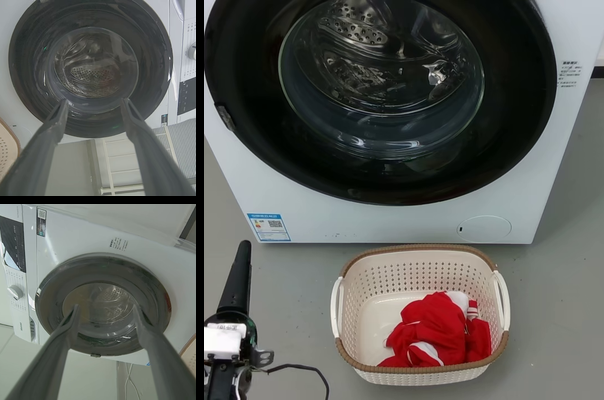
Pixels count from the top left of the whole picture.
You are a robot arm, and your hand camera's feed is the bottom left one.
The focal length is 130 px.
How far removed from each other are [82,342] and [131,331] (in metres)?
0.231

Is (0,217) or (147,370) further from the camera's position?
(147,370)

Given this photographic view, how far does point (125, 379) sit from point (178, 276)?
127.9 centimetres

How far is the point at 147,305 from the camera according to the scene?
0.451 metres

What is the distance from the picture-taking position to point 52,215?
1.142 feet

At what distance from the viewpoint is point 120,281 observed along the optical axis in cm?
40.8

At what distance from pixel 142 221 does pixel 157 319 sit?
0.688 meters

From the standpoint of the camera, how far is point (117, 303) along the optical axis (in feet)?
1.854

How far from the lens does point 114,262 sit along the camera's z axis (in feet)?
1.164

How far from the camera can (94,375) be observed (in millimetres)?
1361

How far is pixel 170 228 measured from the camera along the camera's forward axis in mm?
839

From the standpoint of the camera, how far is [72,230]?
1.194 ft

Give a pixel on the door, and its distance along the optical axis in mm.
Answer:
(100, 266), 369 mm

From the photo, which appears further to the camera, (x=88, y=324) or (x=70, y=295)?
(x=88, y=324)

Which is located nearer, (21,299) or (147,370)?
(21,299)

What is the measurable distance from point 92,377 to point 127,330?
38.66 inches

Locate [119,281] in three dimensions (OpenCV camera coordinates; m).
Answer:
(0.065, -0.063, 0.410)

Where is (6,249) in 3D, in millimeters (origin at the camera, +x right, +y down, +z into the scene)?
(-298, -169, 440)
